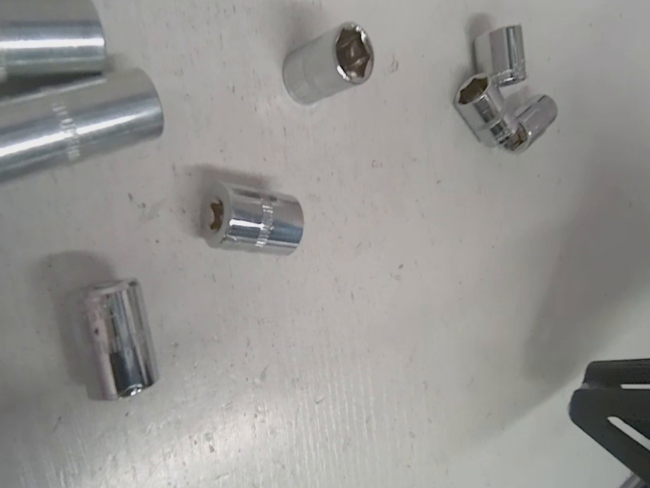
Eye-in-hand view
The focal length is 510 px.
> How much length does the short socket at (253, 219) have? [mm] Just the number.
30
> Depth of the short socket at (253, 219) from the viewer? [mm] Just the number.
142
